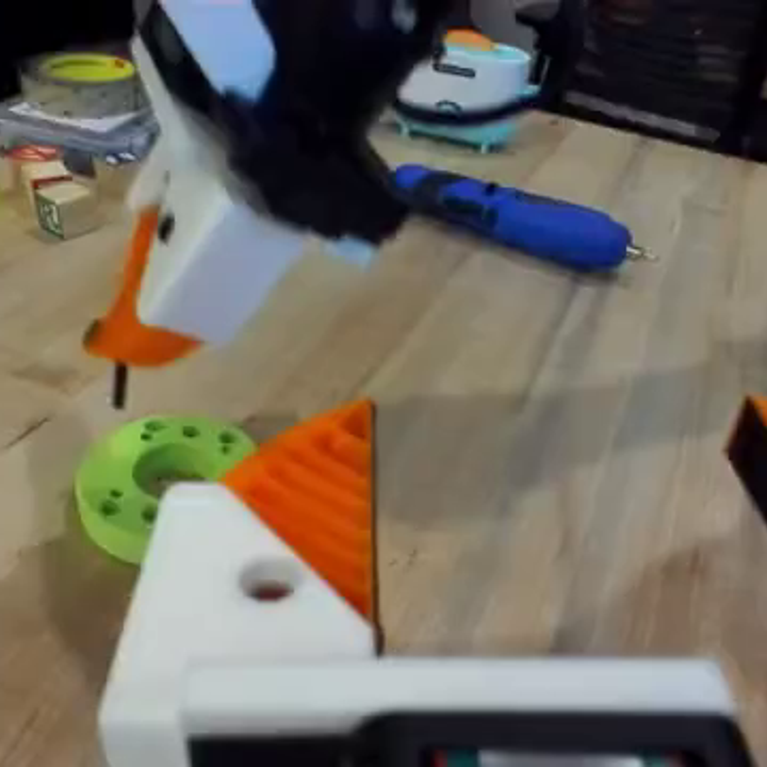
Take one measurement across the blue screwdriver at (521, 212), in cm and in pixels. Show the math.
Real size ≈ 4.3 cm
Edge pixels: (512, 245), (528, 192)
Size in pixels = √((528 − 512)² + (245 − 192)²) = 55 px
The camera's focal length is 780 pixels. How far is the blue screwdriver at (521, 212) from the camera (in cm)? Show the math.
Distance = focal length × real size ÷ size in pixels = 780 × 4.3 ÷ 55 = 61.0 cm
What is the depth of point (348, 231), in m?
0.24
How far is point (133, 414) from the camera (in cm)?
42.7
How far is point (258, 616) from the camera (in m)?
0.12
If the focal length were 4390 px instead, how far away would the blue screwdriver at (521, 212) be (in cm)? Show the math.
Distance = focal length × real size ÷ size in pixels = 4390 × 4.3 ÷ 55 = 343.2 cm
